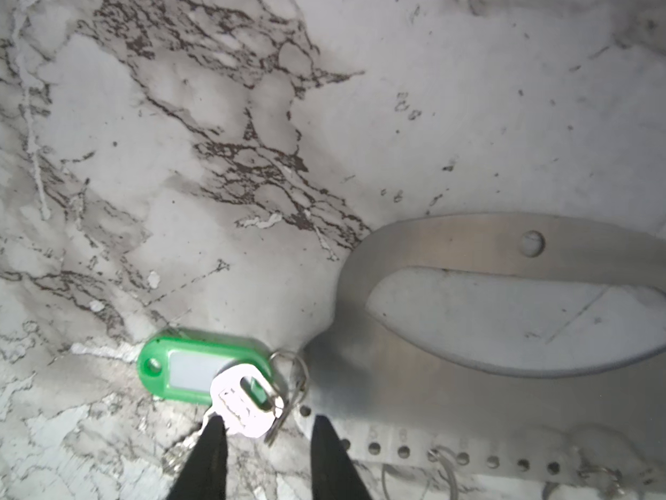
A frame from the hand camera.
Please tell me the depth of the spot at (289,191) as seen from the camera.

4.8 in

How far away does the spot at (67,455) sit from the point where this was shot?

4.9 in

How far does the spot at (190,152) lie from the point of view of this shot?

4.6 in

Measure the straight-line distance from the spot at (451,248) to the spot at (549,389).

2.2 in

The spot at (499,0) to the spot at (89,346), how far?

7.0 in

